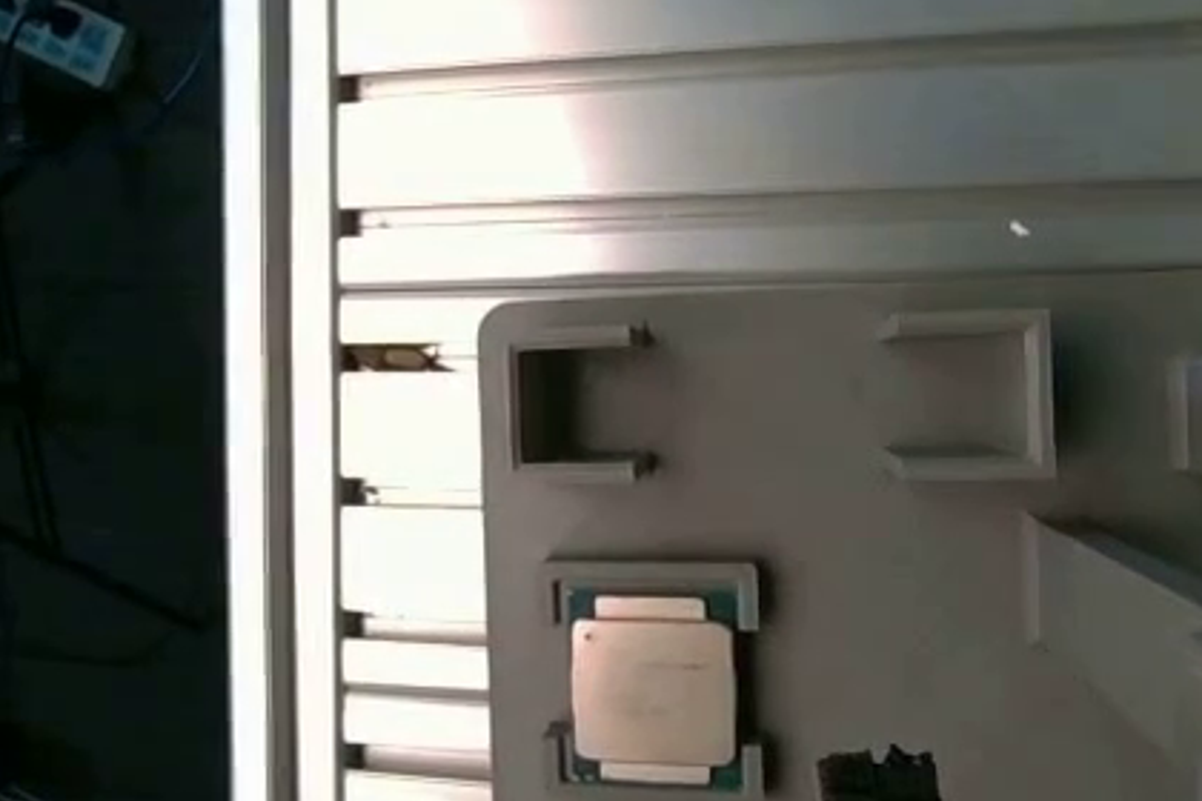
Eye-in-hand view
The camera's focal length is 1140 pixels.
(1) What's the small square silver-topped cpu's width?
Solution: 41 mm
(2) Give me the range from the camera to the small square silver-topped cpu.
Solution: 295 mm
